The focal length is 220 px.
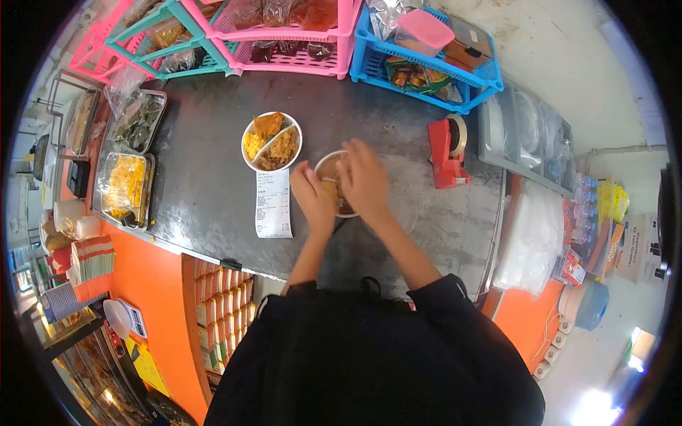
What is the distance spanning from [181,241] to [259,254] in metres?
0.25

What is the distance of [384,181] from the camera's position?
36.9cm

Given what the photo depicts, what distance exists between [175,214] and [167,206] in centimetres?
4.2

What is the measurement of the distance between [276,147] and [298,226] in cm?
18.8

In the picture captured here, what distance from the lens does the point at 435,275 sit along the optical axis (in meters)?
0.34

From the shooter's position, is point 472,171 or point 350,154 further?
point 472,171

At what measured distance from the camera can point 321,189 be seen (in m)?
0.38

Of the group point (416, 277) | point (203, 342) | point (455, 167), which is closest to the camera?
point (416, 277)

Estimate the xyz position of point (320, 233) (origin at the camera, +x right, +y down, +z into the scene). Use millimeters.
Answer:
(-35, 25, 369)

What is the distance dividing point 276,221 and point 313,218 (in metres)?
0.13

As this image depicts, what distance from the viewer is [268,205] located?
464 millimetres

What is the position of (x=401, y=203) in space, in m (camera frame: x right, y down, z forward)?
(0.140, -0.035, 0.490)

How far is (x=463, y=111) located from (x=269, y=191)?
0.50 metres

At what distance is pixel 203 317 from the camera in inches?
27.44

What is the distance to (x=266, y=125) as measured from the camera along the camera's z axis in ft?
1.29

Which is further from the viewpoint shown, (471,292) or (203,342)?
(203,342)

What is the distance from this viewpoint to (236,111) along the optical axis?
1.529ft

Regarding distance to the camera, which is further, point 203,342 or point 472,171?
point 203,342

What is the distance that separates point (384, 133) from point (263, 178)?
11.84 inches

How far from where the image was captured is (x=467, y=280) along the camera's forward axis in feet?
1.68

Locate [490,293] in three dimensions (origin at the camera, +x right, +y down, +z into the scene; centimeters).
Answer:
(45.9, 23.0, 52.7)

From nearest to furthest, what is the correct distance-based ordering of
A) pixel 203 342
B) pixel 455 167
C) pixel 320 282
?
1. pixel 455 167
2. pixel 320 282
3. pixel 203 342

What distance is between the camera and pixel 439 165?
45.6 cm
